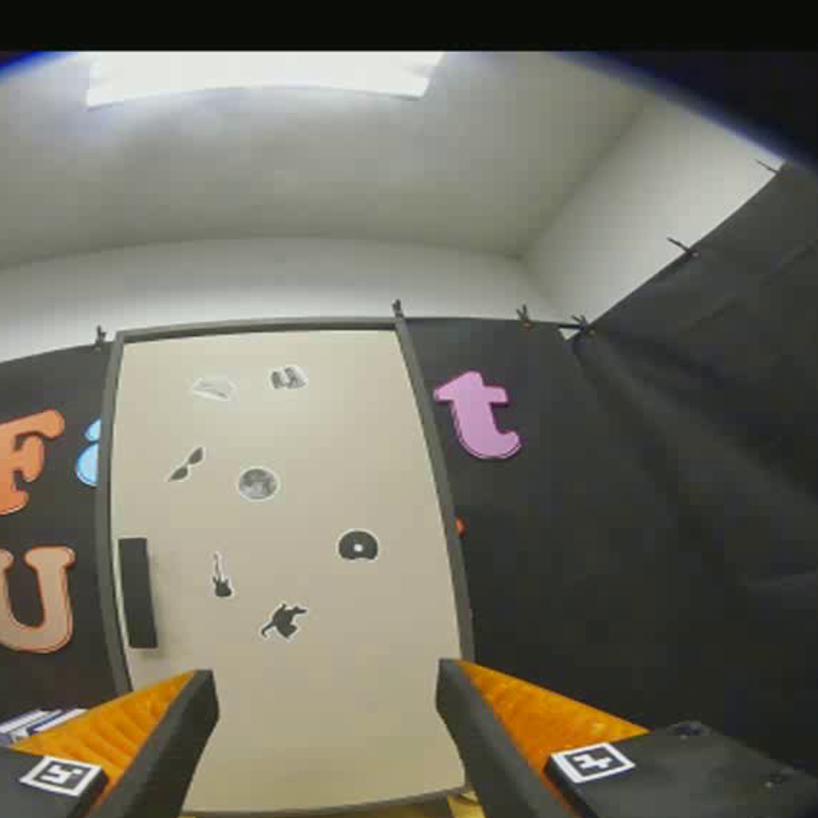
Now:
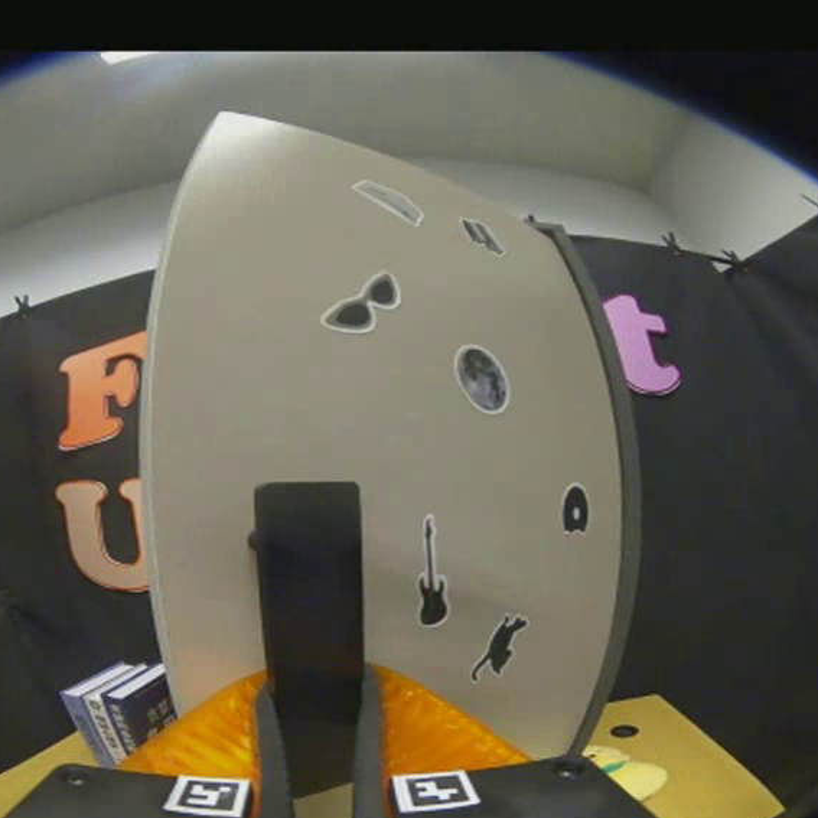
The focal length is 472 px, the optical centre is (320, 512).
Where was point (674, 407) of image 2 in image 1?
[513, 467]
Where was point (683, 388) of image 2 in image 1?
[523, 450]
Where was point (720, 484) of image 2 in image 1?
[566, 528]
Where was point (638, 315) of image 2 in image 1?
[482, 389]
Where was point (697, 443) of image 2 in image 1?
[540, 496]
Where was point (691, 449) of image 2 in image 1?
[534, 501]
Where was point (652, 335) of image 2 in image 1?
[494, 406]
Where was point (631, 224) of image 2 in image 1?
[497, 296]
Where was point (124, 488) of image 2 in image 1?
[30, 556]
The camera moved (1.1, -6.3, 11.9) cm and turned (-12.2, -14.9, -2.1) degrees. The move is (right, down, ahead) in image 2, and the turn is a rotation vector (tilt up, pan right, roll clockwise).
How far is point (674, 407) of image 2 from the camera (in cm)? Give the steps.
In image 1: (513, 467)
Lens distortion: too large to triangulate
Depth ~ 72.6 cm
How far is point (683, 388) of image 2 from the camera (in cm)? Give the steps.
In image 1: (523, 450)
Lens distortion: too large to triangulate
Depth ~ 71.9 cm
